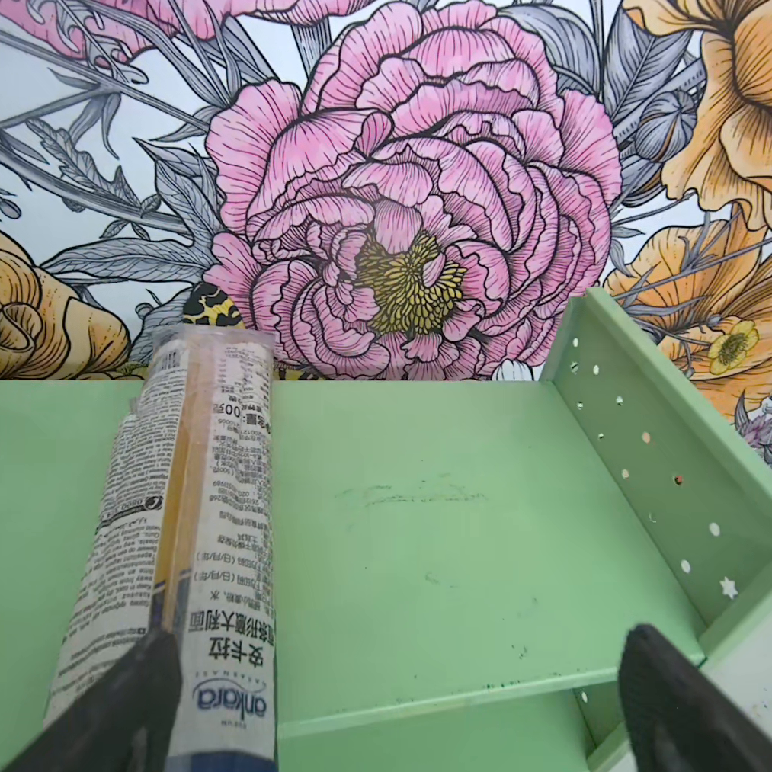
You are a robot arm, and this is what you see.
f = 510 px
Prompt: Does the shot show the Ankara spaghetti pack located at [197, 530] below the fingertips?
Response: no

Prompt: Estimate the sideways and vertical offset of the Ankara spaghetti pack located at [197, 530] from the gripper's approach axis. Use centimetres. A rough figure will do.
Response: left 8 centimetres, down 6 centimetres

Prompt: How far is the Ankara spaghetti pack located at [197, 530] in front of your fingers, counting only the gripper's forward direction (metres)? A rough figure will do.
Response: 0.10 metres

